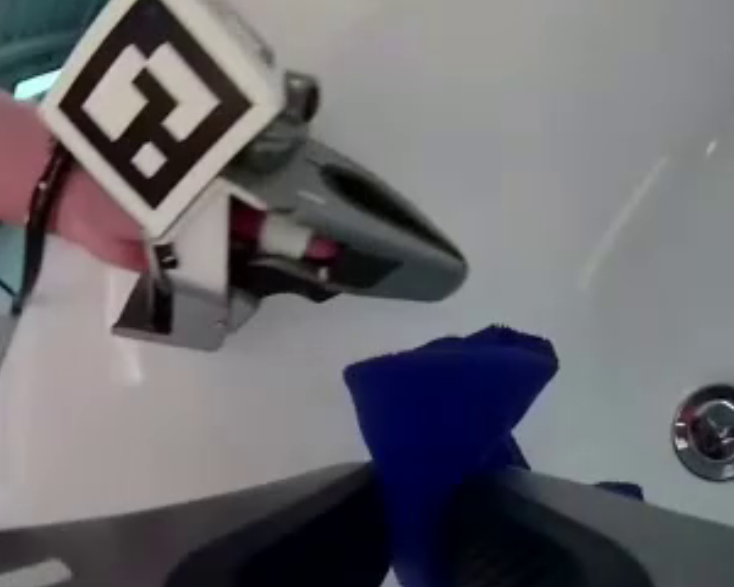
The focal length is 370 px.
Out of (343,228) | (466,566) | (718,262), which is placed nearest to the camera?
(466,566)

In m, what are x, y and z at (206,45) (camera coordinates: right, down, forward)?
(-0.048, -0.070, 0.092)

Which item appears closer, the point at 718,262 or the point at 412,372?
the point at 412,372

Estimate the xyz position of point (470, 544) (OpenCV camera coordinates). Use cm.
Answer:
(2.6, 6.8, 8.7)

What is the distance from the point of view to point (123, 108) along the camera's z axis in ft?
0.330

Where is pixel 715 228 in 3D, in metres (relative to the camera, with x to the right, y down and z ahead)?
(0.278, -0.051, 0.216)

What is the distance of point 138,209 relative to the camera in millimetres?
120

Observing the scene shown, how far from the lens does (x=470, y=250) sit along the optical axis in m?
0.276

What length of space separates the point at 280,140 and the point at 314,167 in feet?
0.107

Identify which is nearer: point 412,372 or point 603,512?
point 603,512

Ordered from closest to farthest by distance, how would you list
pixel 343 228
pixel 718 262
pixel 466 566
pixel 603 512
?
pixel 603 512
pixel 466 566
pixel 343 228
pixel 718 262

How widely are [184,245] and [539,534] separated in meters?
0.142

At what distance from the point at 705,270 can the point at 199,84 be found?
338 millimetres

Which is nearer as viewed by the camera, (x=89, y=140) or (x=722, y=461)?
(x=89, y=140)

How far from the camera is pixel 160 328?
0.178m

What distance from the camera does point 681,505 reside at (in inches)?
7.06

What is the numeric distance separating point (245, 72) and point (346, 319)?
187 millimetres

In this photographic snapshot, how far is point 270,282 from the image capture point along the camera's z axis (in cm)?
17.2

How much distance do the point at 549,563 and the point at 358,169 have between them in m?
0.181

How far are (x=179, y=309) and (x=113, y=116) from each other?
3.58 inches

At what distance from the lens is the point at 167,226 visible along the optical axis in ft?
0.407

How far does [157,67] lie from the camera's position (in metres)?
0.094

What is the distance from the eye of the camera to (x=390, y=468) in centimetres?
9.8
